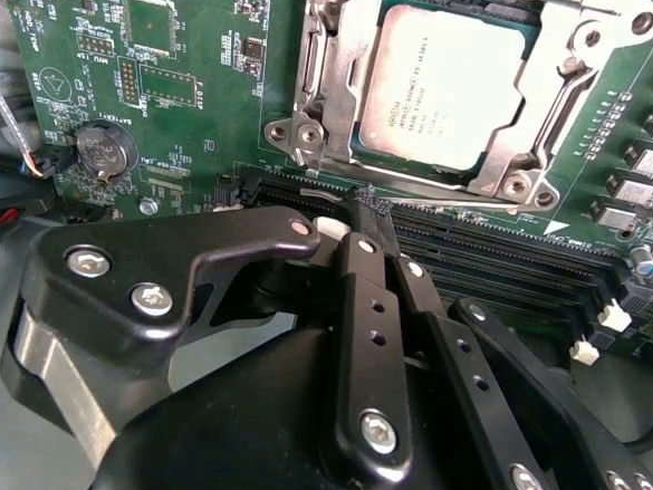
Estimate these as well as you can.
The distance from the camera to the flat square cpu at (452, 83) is 4.9 inches.
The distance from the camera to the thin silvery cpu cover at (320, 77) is 5.3 inches.
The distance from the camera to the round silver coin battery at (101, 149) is 6.5 inches.
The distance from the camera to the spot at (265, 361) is 3.0 inches.
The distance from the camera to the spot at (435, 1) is 4.6 inches.
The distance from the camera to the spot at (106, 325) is 2.6 inches.
